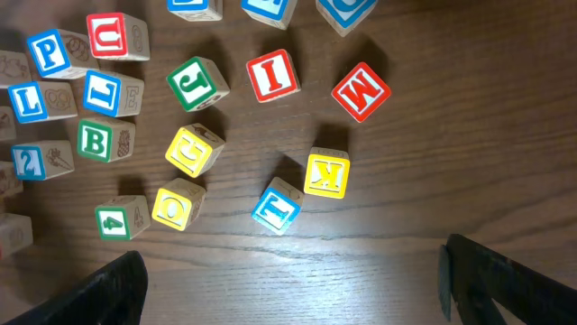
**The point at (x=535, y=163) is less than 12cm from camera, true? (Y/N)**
N

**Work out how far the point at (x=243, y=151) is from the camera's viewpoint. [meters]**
0.250

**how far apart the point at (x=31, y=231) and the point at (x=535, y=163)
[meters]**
0.467

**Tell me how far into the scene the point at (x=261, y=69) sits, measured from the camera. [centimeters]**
20.4

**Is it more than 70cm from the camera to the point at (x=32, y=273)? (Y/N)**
N

